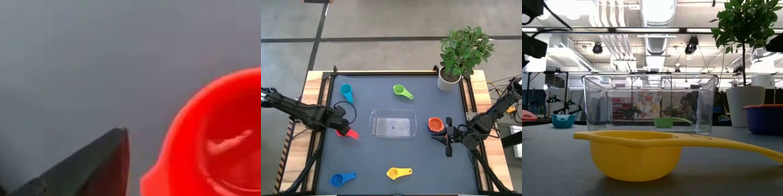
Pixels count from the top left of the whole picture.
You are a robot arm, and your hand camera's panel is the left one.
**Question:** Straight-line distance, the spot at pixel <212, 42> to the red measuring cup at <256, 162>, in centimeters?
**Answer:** 6.0 centimeters.

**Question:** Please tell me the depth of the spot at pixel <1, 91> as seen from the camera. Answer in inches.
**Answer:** 8.2 inches.

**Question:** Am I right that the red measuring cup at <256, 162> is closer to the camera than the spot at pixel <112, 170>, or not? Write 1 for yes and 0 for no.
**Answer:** 0

